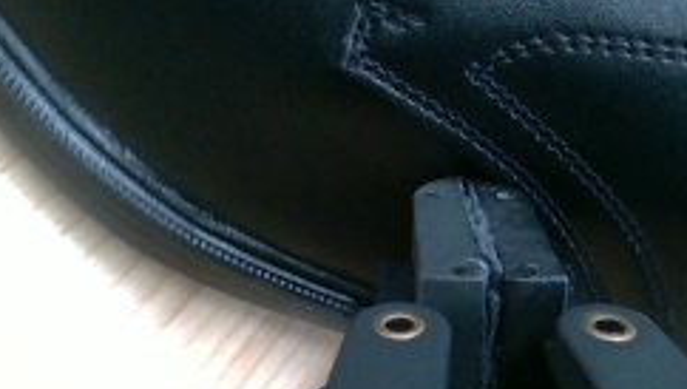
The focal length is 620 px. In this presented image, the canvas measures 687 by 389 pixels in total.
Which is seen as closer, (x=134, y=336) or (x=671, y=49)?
(x=671, y=49)

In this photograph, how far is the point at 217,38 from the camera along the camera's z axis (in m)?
0.100

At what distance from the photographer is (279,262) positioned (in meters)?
0.116

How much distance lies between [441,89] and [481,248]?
26 millimetres

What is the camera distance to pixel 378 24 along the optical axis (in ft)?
0.308

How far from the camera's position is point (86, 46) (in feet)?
0.346

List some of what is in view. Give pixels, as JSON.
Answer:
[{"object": "black lace-up shoe", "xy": [594, 52]}]

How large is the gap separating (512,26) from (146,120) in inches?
2.45

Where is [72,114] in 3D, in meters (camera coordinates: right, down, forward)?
(-0.045, -0.013, 0.108)

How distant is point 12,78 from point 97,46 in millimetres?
14

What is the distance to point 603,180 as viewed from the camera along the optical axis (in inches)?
3.61

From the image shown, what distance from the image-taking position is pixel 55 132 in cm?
10.4

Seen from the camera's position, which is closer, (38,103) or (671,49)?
(671,49)

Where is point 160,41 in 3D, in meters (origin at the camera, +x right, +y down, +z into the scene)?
(-0.029, -0.024, 0.102)

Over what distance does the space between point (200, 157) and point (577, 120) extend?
0.208 feet

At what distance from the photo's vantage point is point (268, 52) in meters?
0.098

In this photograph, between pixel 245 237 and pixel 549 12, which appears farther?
pixel 245 237

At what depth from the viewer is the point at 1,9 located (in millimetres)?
106
